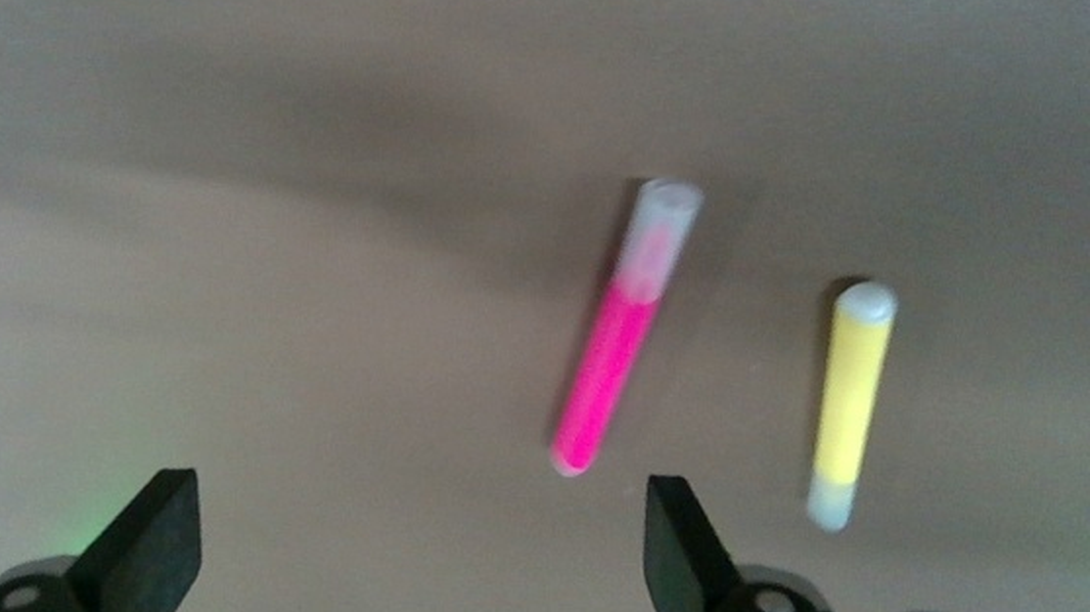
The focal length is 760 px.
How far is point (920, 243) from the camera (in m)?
0.216
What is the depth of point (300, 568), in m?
0.372
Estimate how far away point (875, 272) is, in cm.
22.4
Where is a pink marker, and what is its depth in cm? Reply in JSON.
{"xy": [666, 210], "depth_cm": 20.7}
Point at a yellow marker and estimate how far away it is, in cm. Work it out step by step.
Pixel: (865, 307)
Edge pixels: (825, 401), (871, 411)
Span in pixels = √((871 − 825)² + (411 − 401)²) = 47 px
True span ≈ 1.5 cm
Depth = focal length × true span ÷ span in pixels = 760 × 1.5 ÷ 47 = 24.3 cm
